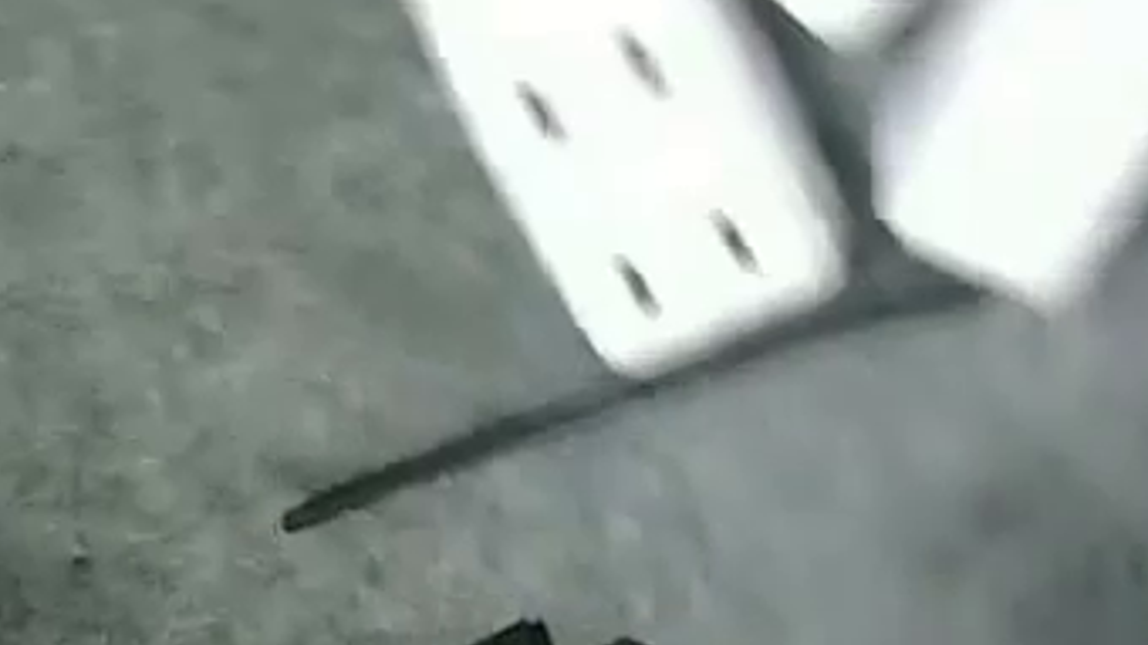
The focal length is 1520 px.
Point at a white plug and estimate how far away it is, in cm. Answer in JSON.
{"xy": [629, 116], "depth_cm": 16.7}
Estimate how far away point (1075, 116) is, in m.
0.157
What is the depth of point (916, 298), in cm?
18.8
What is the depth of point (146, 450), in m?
0.209
